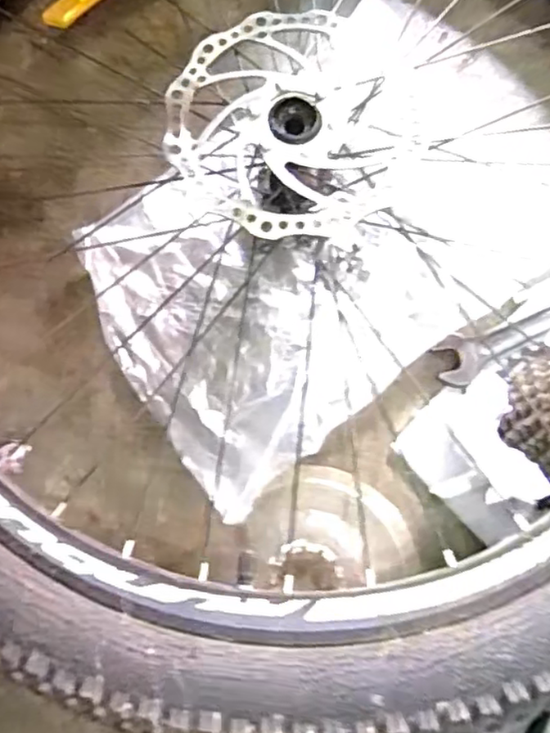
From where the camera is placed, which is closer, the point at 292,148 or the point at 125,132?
the point at 292,148

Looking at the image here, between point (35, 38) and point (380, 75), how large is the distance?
0.282m

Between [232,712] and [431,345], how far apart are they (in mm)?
238

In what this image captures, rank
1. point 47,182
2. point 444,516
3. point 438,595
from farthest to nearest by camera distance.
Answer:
point 47,182 → point 444,516 → point 438,595

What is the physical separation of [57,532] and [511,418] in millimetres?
275

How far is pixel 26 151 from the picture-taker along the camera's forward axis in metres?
0.479

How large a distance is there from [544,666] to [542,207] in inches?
10.94

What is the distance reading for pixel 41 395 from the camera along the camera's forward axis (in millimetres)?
438

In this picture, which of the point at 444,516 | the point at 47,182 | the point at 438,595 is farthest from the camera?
the point at 47,182

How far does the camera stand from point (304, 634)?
1.140ft

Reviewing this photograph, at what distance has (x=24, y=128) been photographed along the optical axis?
18.93 inches

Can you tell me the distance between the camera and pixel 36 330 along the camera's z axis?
45.0 cm

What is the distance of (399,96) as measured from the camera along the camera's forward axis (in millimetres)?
412

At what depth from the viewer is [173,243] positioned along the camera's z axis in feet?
1.445

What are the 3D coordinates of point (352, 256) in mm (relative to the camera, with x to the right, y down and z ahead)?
(54, -78, 453)

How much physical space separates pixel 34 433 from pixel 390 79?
1.080 ft

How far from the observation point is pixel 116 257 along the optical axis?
1.439 feet

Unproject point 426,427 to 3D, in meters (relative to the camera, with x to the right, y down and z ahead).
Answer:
(0.098, 0.038, 0.426)

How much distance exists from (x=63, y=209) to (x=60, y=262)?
40 mm

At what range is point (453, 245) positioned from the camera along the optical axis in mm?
423

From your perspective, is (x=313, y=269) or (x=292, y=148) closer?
(x=292, y=148)

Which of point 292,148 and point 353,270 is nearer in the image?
point 292,148

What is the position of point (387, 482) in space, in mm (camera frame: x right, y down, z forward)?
(72, 73, 425)
